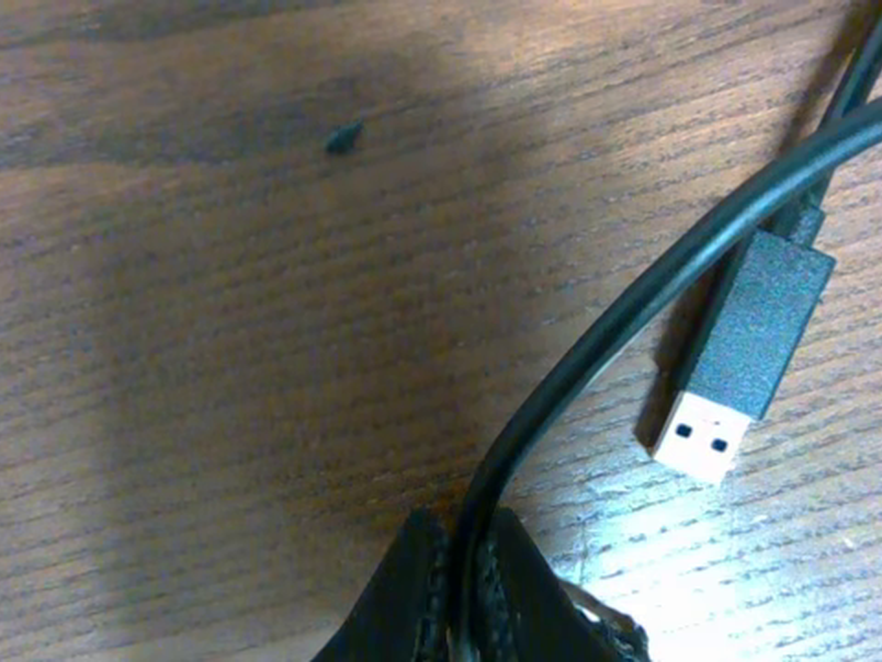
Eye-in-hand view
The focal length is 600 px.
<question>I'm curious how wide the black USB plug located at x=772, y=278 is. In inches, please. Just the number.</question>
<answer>0.6</answer>
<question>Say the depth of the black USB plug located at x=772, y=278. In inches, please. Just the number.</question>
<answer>3.5</answer>
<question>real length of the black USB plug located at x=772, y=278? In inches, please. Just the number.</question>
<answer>1.5</answer>
